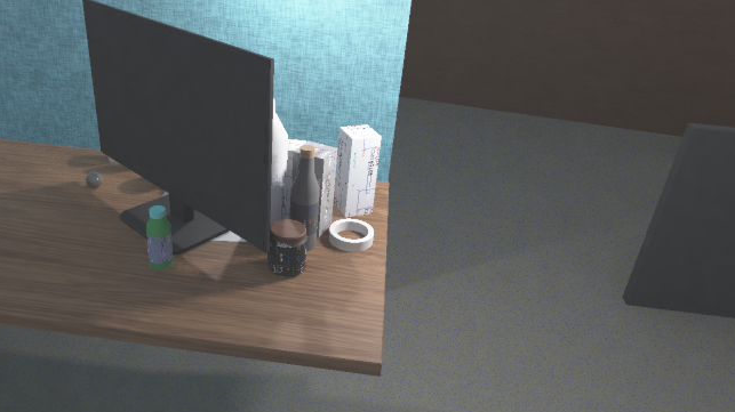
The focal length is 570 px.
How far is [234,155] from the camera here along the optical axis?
1034mm

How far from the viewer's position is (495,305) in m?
2.222

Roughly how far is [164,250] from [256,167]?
0.269 metres

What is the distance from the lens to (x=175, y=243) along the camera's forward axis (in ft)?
3.857

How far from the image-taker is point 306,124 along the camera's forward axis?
1862 mm

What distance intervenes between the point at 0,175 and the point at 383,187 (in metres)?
0.978

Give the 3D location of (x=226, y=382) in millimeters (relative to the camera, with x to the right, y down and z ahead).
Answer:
(-431, 541, 1739)

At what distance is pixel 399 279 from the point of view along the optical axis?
2.300 meters

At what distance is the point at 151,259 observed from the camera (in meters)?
1.101

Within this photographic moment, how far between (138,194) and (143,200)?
3.3cm

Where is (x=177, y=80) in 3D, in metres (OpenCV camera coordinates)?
(-0.368, -0.243, 1.068)

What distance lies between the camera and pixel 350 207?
4.438ft

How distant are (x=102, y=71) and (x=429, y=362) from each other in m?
1.333

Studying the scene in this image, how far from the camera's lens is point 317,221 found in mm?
1210

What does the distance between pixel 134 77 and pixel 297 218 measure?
460 mm

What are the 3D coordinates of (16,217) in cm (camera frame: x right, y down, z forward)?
(-78.0, 2.6, 121.4)

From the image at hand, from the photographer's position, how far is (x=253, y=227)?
1.072m
